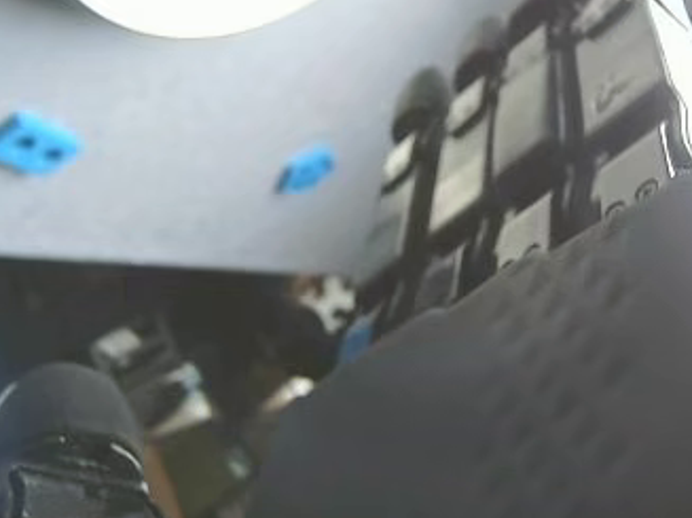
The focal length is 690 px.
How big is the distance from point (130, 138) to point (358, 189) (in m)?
0.323

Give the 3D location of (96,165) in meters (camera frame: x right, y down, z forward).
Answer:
(-0.145, -0.055, 0.425)

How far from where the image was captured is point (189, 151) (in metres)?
0.472

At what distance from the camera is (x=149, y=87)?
391 millimetres

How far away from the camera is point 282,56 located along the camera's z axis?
43.6cm

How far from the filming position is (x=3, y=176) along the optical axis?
1.262 feet

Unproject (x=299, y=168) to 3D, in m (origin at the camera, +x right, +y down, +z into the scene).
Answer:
(-0.039, -0.076, 0.586)

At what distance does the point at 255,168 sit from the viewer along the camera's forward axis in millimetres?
543

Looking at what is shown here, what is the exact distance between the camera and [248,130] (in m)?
0.491

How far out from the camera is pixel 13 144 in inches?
14.11

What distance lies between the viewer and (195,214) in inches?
21.71

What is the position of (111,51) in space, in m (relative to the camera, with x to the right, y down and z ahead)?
(-0.114, -0.102, 0.349)

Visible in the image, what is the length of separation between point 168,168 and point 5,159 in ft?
0.396

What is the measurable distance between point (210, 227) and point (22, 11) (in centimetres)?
29.6

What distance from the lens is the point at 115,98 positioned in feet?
1.254
